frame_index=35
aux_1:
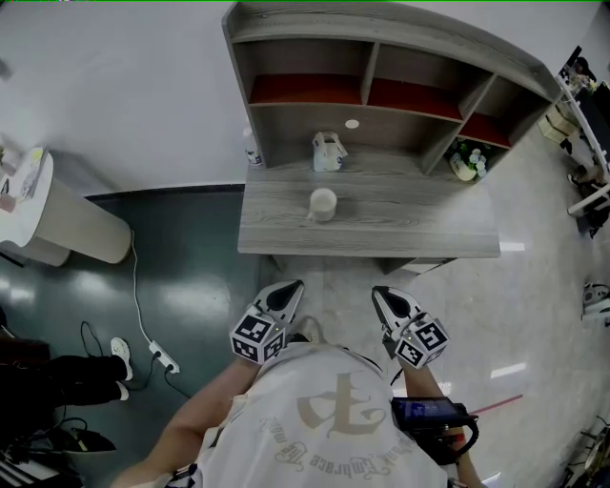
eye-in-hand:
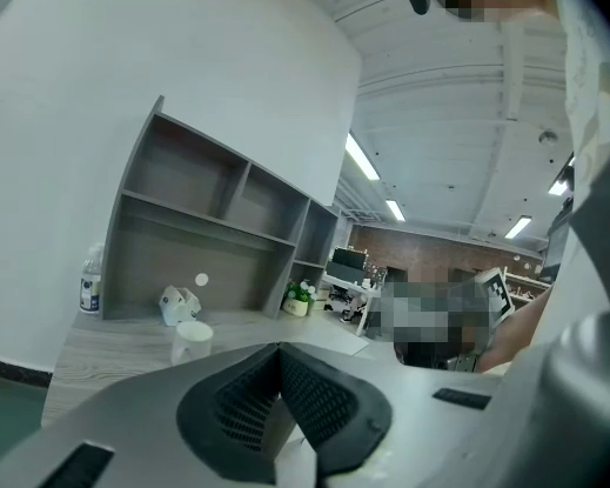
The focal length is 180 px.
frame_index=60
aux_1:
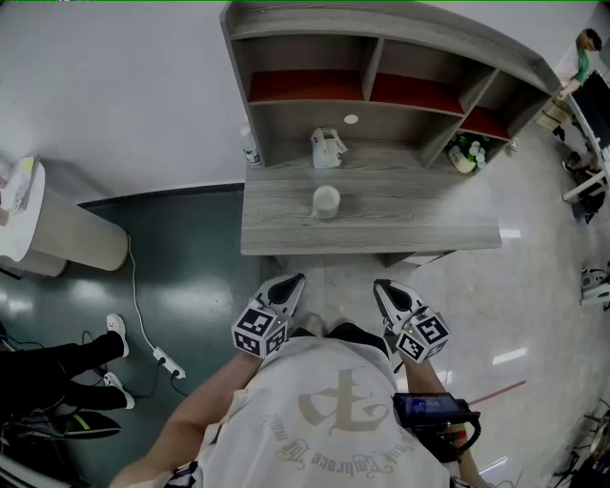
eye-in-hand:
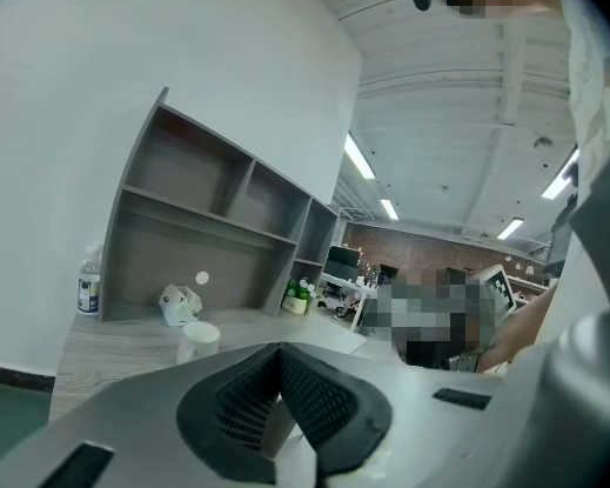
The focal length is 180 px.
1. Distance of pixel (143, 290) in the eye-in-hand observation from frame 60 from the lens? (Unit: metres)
0.422 m.
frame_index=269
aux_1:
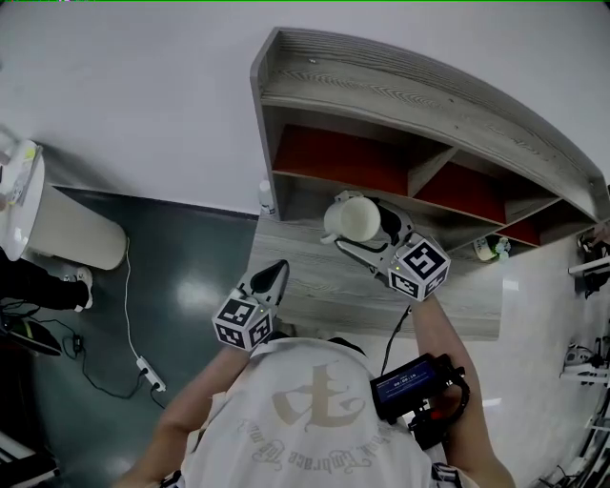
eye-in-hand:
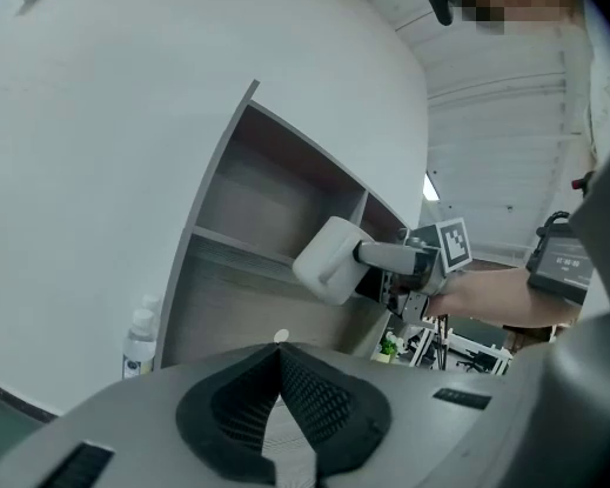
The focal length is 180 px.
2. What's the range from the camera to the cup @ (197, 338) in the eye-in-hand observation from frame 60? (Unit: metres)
Roughly 0.283 m.
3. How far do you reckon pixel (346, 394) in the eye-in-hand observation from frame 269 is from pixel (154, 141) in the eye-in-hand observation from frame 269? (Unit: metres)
Best guess: 0.453 m.
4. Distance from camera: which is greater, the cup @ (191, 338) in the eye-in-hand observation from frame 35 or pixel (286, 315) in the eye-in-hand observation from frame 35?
It's pixel (286, 315) in the eye-in-hand observation from frame 35.
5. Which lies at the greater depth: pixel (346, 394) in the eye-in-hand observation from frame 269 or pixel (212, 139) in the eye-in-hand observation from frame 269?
Pixel (212, 139) in the eye-in-hand observation from frame 269 sits farther back.
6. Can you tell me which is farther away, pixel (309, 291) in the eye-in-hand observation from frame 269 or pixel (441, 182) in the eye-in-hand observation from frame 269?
pixel (441, 182) in the eye-in-hand observation from frame 269
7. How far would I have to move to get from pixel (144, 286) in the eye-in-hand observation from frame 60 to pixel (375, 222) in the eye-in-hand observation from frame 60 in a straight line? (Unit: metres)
approx 5.443 m
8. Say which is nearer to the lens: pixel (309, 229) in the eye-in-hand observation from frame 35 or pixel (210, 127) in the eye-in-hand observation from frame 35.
It looks like pixel (210, 127) in the eye-in-hand observation from frame 35 is nearer.
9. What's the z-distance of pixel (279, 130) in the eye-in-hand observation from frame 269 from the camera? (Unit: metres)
It's roughly 0.282 m from the lens.
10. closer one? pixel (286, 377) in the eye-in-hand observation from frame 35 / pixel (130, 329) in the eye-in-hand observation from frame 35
Pixel (286, 377) in the eye-in-hand observation from frame 35 is nearer the lens.
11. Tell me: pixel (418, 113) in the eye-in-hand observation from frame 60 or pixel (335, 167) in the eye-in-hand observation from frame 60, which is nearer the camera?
Pixel (335, 167) in the eye-in-hand observation from frame 60 is the nearer one.
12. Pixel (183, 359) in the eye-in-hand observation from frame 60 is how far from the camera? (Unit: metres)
Approximately 0.273 m.
